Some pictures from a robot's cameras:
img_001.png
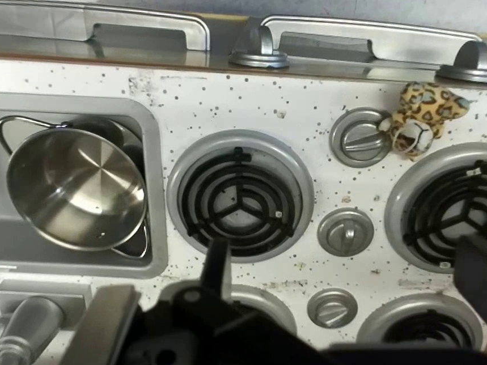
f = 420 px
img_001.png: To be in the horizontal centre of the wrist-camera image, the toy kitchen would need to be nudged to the right.
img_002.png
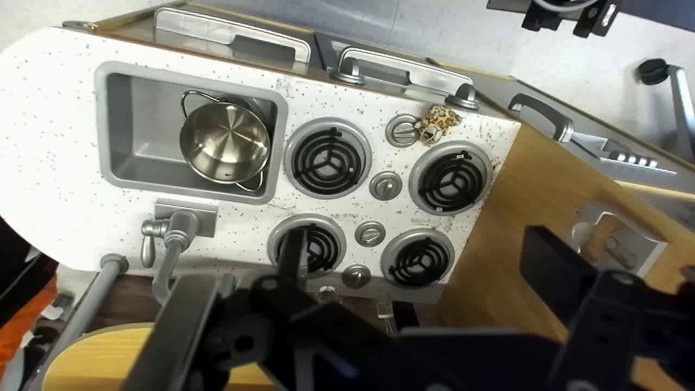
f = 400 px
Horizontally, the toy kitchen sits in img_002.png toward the right.
